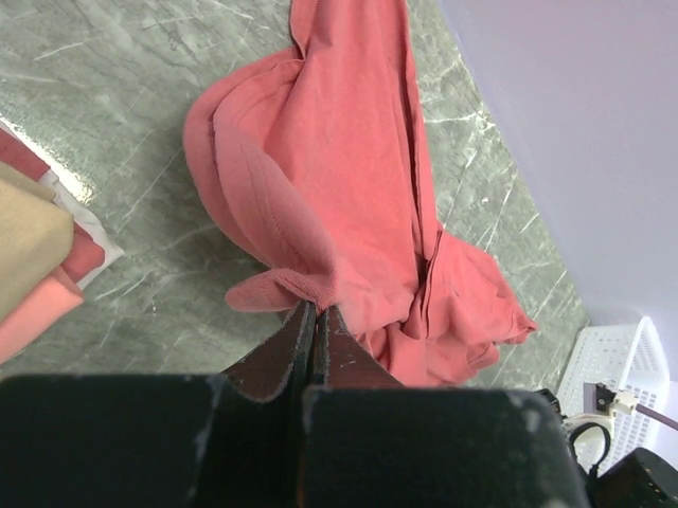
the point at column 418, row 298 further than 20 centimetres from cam Yes.
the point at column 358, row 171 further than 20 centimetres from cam Yes.
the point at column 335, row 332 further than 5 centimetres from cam Yes.
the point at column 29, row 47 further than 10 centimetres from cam Yes.
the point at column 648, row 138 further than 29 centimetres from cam Yes.
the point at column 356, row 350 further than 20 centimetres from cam No.
